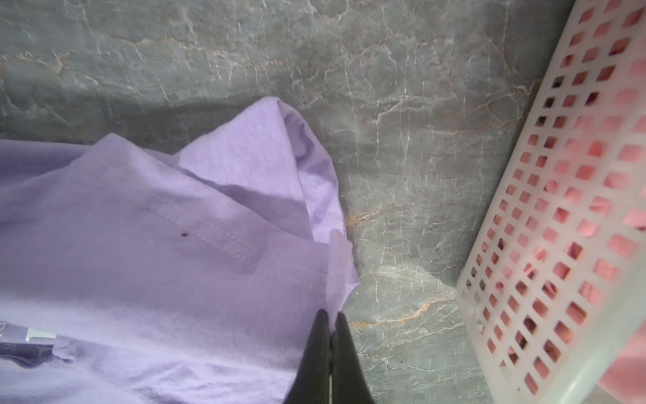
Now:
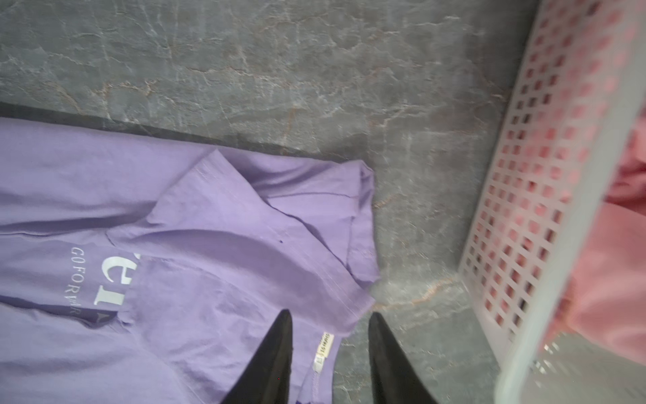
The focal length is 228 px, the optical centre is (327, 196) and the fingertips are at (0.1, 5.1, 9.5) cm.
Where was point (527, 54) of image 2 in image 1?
[567, 33]
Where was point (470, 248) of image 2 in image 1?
[472, 269]
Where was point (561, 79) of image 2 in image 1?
[619, 74]
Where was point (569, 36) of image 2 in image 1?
[637, 12]
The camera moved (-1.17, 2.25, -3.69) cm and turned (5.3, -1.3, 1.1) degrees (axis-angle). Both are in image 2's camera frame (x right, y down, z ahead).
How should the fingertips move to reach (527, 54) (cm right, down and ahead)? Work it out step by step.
In image 1: (567, 33)
Lens distortion: small
Without the rotation = (567, 33) rotated by (-5.3, 1.3, -1.1) degrees = (560, 55)
Disparity in x = 560 − 527 = 33 px
Pixels from centre = 560 − 327 = 233 px
Depth = (focal length × move right − pixels from centre × move ahead) ÷ disparity = (228 × (-1.17) − 233 × (-3.69)) ÷ 33 = (-266.76 − (-859.77)) ÷ 33 = 593.01 ÷ 33 = 18.0 cm
Right of the camera ≈ 15.9 cm
Down from the camera ≈ -10.5 cm
From the fingertips = (right, down, depth) − fingertips = (15.9, -10.5, 18.0) − (0.1, 5.1, 9.5) = (15.8, -15.6, 8.5) cm
Would closing now pinch that exact spot? no
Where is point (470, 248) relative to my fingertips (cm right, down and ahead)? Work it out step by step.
In image 1: (472, 269)
Lens distortion: small
Without the rotation = (472, 269) rotated by (-5.3, 1.3, -1.1) degrees = (486, 291)
Disparity in y = 291 − 248 = 43 px
Pixels from centre = 291 − 196 = 95 px
Depth = (focal length × move down − pixels from centre × move ahead) ÷ disparity = (228 × 2.25 − 95 × (-3.69)) ÷ 43 = (513 − (-350.55)) ÷ 43 = 863.55 ÷ 43 = 20.1 cm
Right of the camera ≈ 12.6 cm
Down from the camera ≈ 4.3 cm
From the fingertips = (right, down, depth) − fingertips = (12.6, 4.3, 20.1) − (0.1, 5.1, 9.5) = (12.5, -0.8, 10.6) cm
Would closing now pinch that exact spot? no
